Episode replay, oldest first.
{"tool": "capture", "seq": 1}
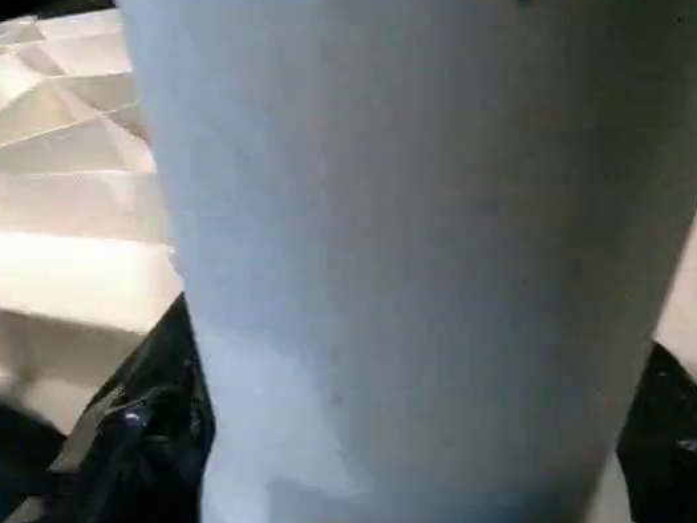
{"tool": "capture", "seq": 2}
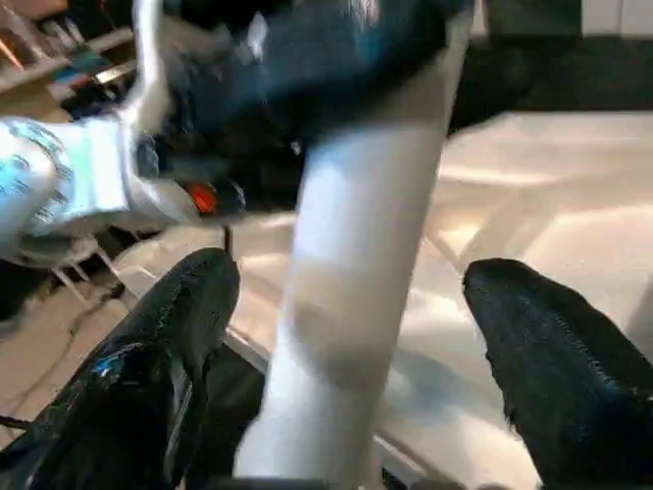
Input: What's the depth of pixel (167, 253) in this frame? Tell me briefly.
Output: In camera coordinates, pixel (167, 253) has a depth of 43.7 cm.
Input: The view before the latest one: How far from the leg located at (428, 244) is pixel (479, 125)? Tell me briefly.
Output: Going straight from pixel (479, 125) to the leg located at (428, 244) covers 1.2 cm.
